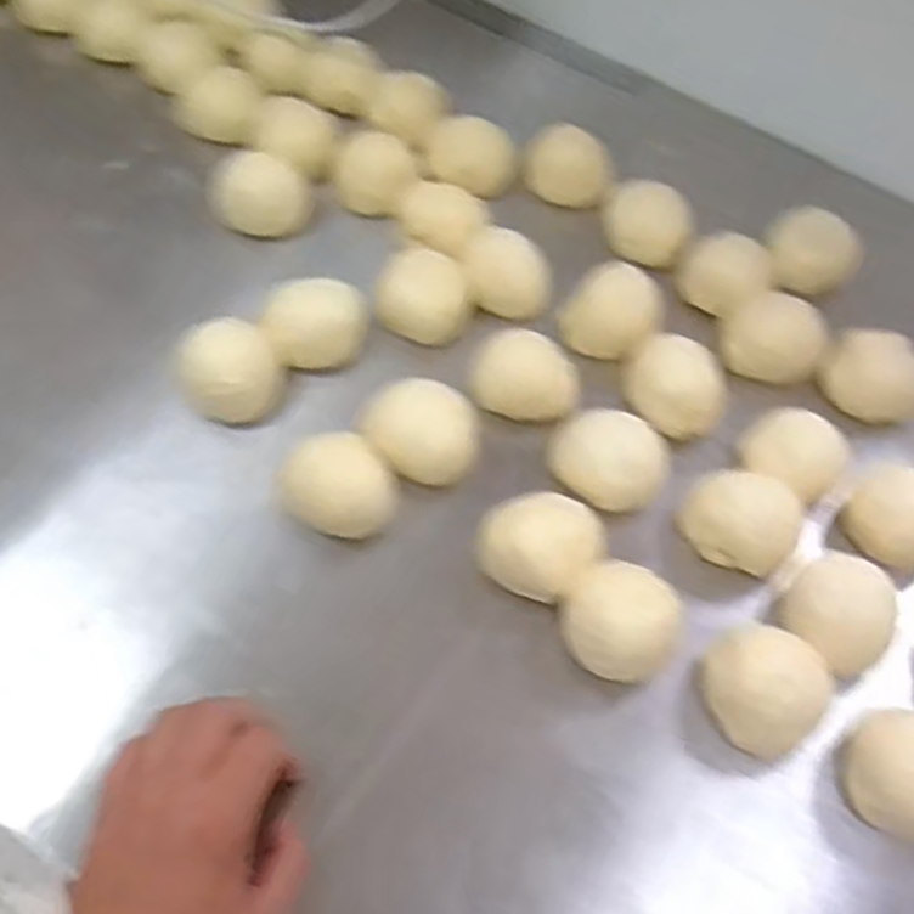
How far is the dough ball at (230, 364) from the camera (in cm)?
55.9
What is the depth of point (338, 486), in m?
0.508
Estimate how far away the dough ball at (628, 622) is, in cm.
49.1
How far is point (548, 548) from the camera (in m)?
0.493
